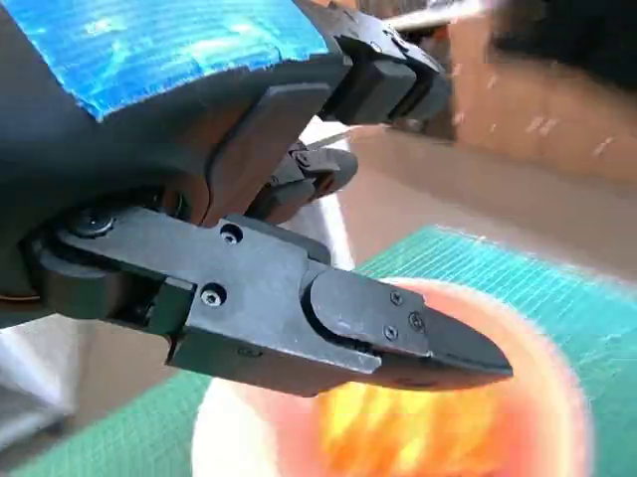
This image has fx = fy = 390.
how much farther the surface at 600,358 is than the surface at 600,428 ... 4.4 cm
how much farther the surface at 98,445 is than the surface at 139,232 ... 28.0 cm
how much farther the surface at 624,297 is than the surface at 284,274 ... 26.7 cm
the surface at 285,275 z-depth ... 7.8 cm
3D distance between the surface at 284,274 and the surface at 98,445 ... 37.2 cm
